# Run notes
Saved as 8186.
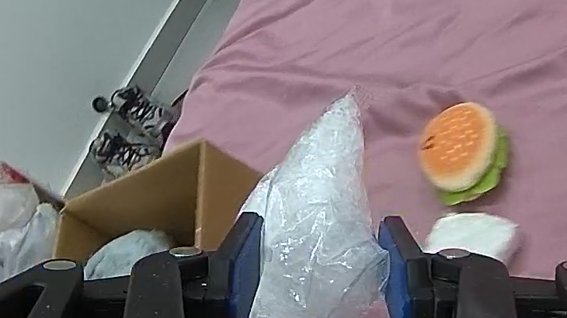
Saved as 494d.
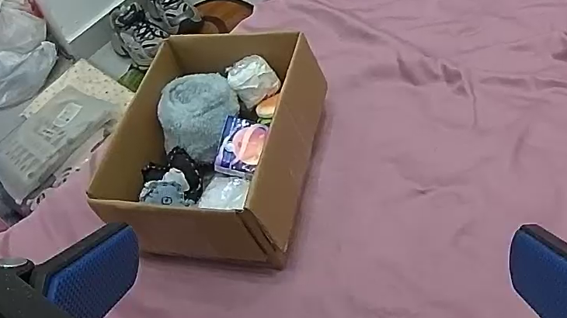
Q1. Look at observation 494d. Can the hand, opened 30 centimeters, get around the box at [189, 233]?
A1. yes

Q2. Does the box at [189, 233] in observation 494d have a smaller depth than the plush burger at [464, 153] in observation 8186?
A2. no

